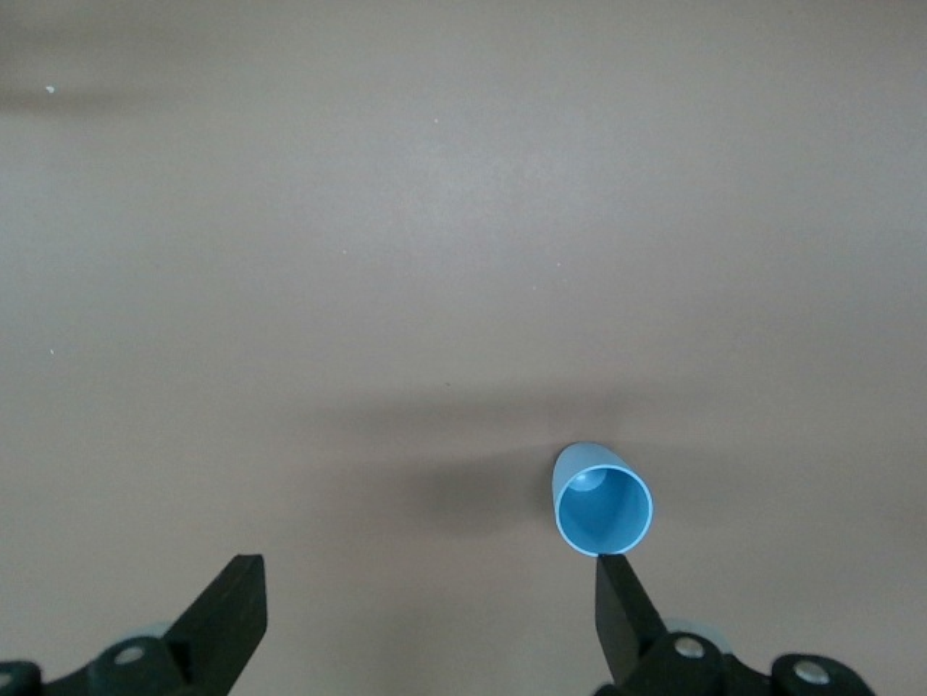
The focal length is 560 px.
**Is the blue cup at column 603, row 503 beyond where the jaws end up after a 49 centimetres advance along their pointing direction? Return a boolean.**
false

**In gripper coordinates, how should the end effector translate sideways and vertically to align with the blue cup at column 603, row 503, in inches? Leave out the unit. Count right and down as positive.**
5, 4

